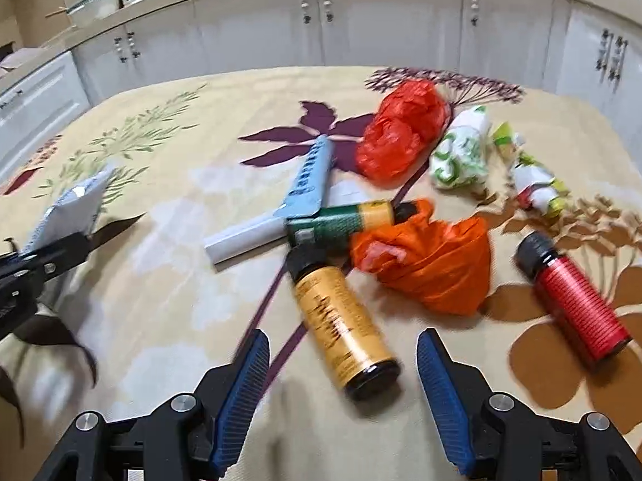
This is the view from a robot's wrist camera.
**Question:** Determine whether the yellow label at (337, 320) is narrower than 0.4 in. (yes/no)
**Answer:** no

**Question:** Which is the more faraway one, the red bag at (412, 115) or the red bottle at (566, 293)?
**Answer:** the red bag

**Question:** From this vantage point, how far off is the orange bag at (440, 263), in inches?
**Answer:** 5.1 in

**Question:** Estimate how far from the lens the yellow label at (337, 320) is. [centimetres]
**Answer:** 12.5 cm

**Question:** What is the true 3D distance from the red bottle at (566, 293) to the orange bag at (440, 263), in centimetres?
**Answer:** 6.1 cm

